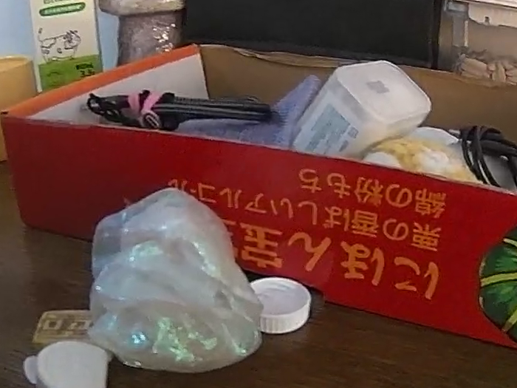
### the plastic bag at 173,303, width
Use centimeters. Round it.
My estimate is 5 centimeters.

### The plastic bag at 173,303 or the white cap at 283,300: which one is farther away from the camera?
the white cap

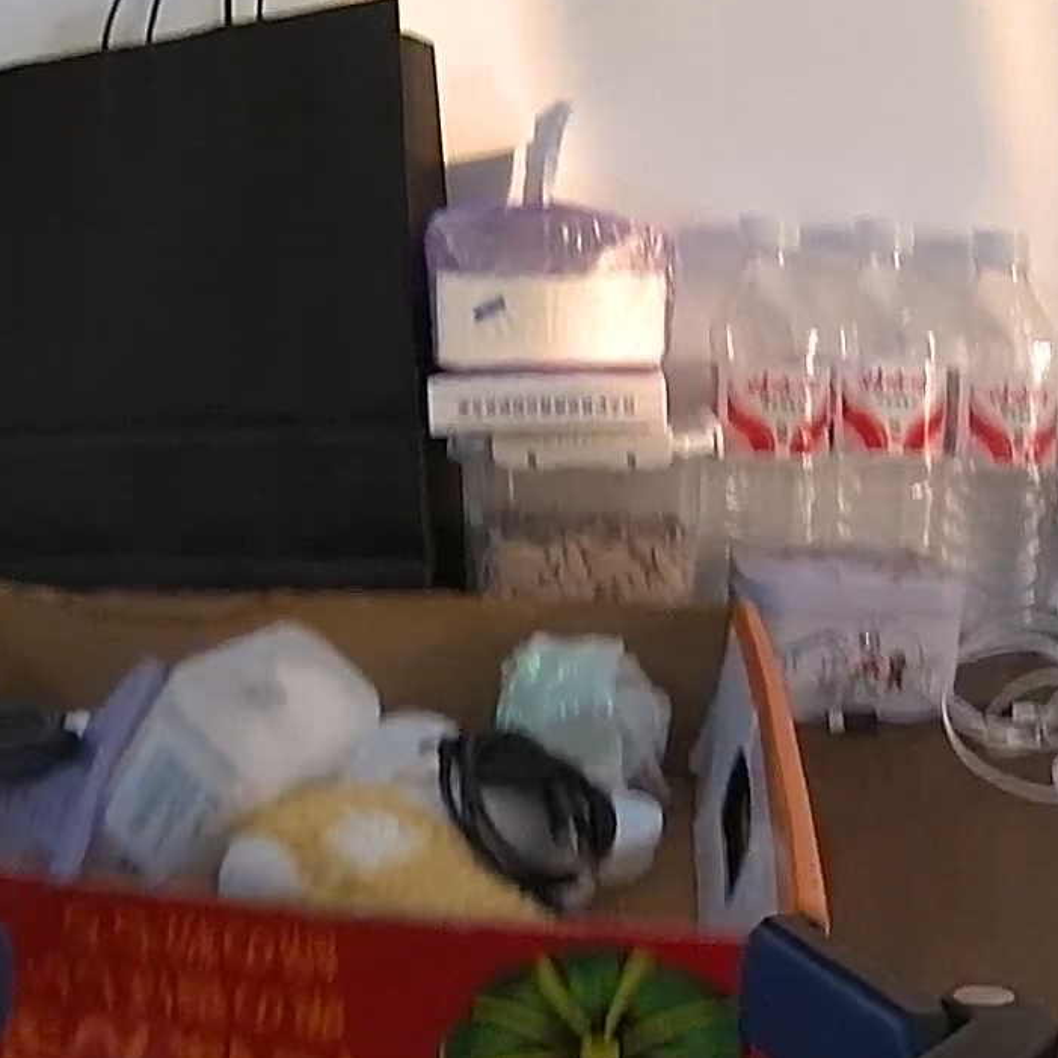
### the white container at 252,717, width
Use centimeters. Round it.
My estimate is 4 centimeters.

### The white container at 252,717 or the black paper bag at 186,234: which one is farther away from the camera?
the black paper bag

